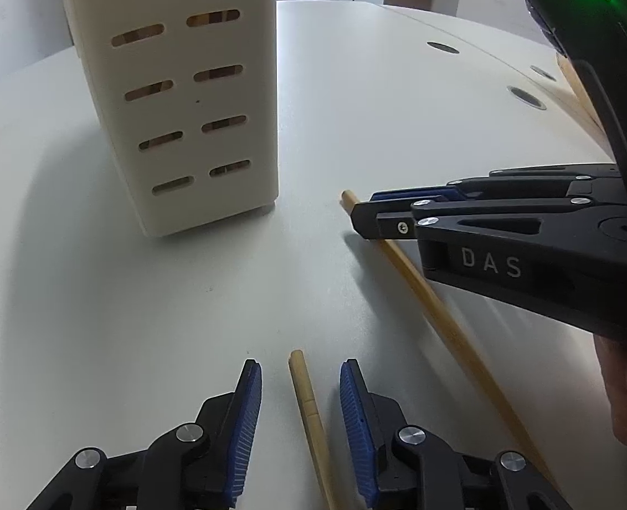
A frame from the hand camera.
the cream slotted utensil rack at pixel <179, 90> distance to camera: 10.6 cm
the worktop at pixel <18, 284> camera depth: 14.7 cm
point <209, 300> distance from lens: 15.2 cm
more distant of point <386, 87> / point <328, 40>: point <328, 40>
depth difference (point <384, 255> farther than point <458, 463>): 10.7 cm
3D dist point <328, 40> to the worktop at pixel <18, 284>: 48.6 cm
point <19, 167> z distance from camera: 22.4 cm
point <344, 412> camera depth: 10.7 cm
